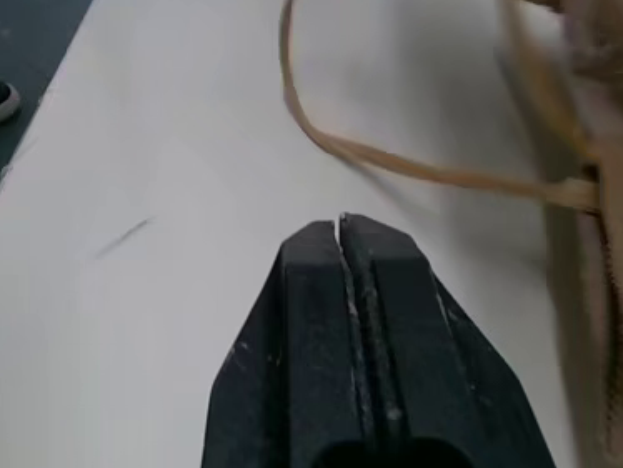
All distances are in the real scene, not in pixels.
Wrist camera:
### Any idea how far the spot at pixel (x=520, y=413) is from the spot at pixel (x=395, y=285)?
About 1.8 centimeters

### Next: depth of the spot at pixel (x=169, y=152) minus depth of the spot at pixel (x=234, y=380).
About 15.2 centimeters

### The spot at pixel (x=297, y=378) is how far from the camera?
About 6.4 centimeters

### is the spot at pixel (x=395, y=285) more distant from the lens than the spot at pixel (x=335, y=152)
No

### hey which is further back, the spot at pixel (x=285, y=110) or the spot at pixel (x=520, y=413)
The spot at pixel (x=285, y=110)

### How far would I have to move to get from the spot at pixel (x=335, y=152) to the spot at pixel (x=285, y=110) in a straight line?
About 2.6 centimeters

